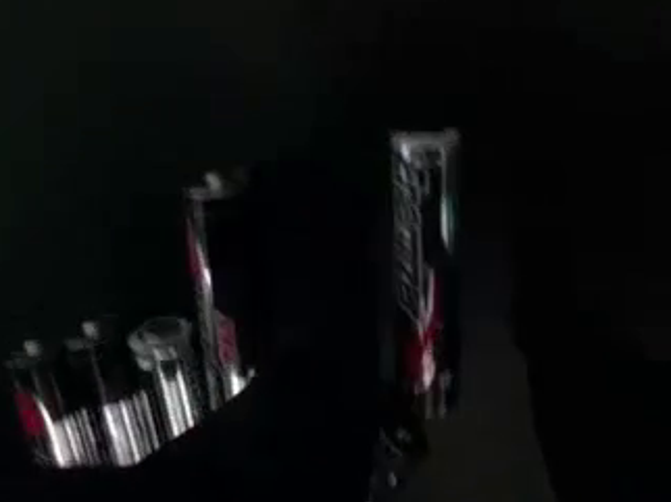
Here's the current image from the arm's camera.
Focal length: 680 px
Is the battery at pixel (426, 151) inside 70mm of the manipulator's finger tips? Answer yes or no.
yes
